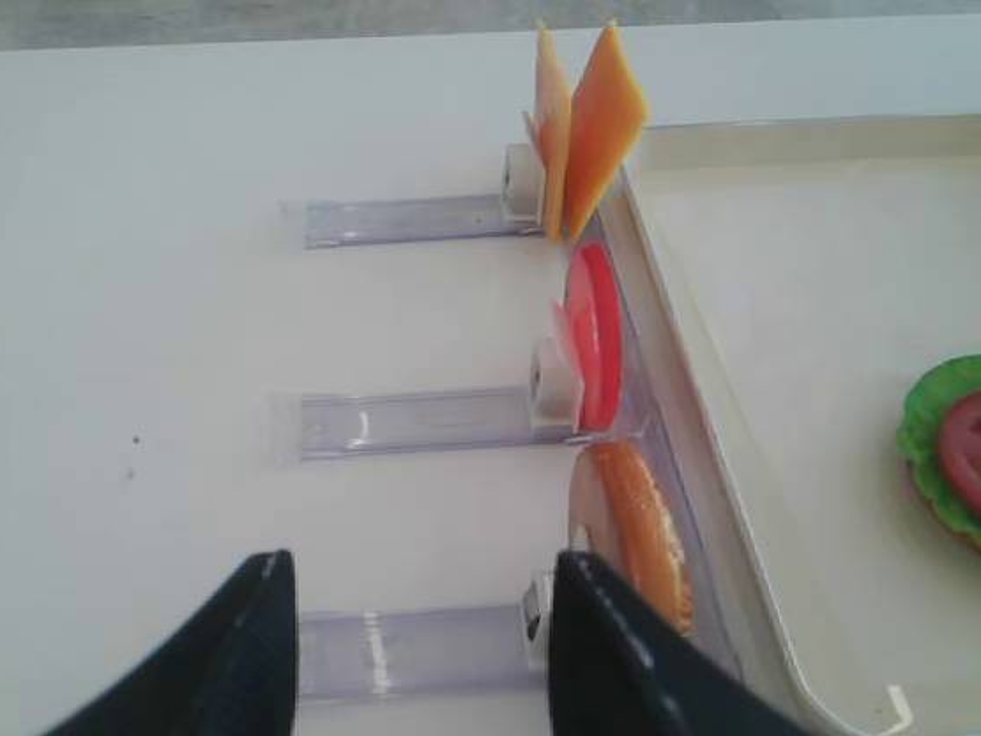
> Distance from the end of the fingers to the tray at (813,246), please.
Roughly 43.0 cm.
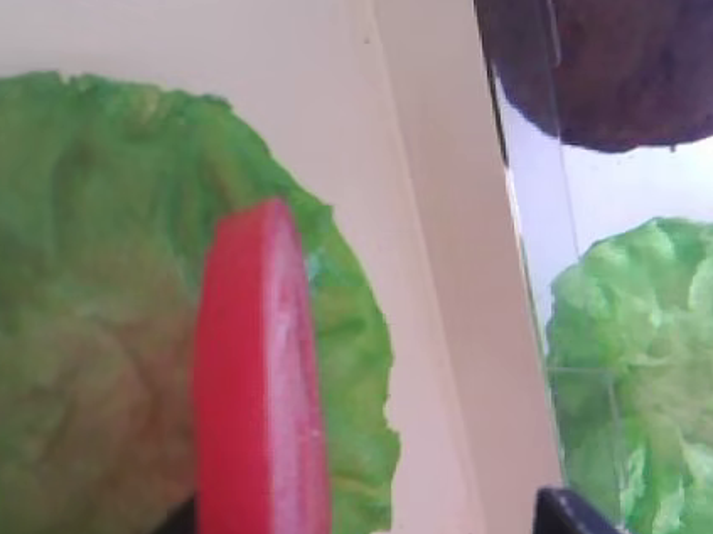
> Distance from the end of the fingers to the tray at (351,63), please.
Roughly 12.0 cm.
